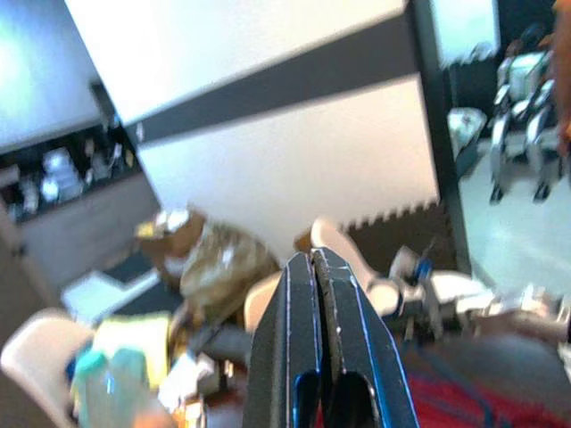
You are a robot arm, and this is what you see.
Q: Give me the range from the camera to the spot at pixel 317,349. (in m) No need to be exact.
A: It's 0.07 m away.
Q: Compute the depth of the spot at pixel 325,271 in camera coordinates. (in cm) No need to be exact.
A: About 9 cm.
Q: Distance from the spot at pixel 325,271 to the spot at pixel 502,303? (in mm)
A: About 480 mm apart.
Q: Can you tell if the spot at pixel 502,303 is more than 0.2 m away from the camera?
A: yes
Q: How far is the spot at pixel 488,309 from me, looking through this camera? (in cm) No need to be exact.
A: I'd estimate 48 cm.
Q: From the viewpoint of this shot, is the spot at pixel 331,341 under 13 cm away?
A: yes
